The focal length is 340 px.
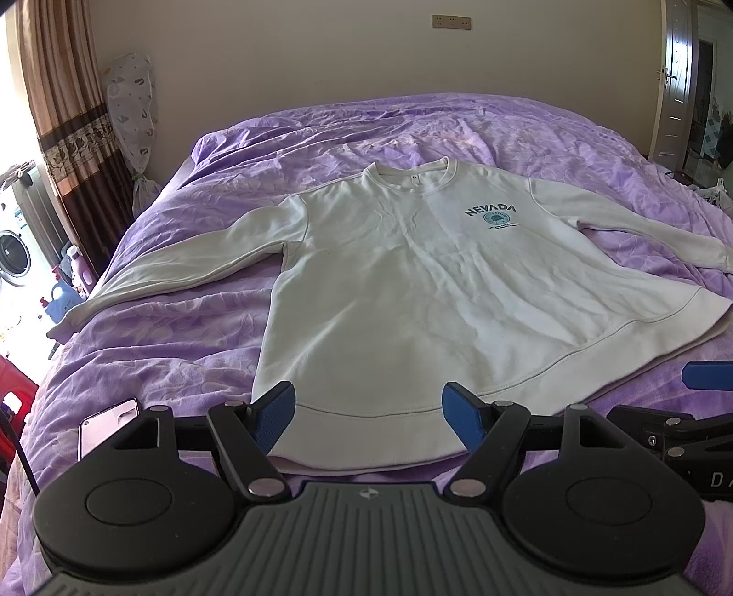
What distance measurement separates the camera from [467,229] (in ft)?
1.75

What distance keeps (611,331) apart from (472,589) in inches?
11.51

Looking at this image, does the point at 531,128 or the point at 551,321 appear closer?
the point at 551,321

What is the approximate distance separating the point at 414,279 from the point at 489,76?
2108 millimetres

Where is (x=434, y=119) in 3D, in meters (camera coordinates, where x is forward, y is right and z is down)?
(1.029, 0.229, -0.602)

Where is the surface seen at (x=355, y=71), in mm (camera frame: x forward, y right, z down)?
(1733, -64, -1356)

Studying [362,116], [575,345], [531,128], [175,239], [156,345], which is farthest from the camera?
[362,116]

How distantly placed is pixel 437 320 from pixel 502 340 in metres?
0.07

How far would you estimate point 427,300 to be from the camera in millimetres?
397

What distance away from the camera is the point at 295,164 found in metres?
0.75

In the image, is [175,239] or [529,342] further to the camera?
[175,239]

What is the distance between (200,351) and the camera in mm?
355

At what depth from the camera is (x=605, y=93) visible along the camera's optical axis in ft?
5.95

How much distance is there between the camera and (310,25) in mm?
1505

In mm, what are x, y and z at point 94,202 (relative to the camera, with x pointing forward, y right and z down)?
(1236, -1325, -476)

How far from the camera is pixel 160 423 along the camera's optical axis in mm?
77

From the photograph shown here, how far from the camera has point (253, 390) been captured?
272 millimetres

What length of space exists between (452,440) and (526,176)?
639mm

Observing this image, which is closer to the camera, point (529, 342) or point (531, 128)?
point (529, 342)

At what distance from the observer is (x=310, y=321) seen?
35.4 cm

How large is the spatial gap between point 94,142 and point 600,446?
2090mm

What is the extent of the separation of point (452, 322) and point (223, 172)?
0.65 m

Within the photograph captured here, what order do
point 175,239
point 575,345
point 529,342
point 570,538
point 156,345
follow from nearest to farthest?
1. point 570,538
2. point 575,345
3. point 529,342
4. point 156,345
5. point 175,239
